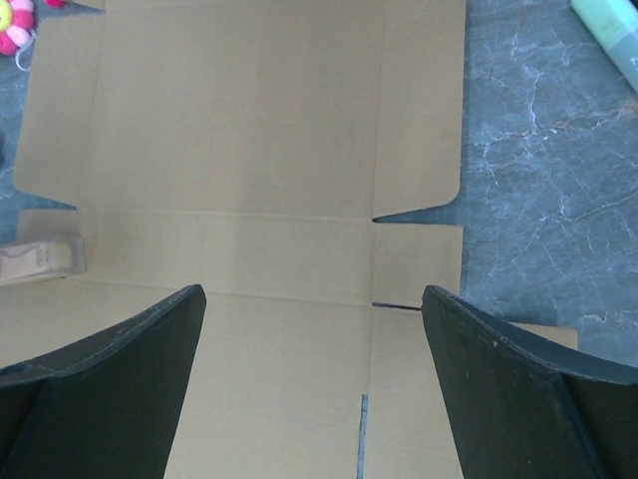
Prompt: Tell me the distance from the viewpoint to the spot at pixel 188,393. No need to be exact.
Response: 291 mm

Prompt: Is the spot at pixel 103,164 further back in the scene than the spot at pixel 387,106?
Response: Yes

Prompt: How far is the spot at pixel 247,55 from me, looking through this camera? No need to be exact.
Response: 314 mm

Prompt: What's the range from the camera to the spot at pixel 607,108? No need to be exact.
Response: 255 mm

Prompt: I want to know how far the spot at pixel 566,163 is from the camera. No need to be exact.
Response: 257 mm

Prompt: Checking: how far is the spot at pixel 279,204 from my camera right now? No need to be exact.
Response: 294 mm

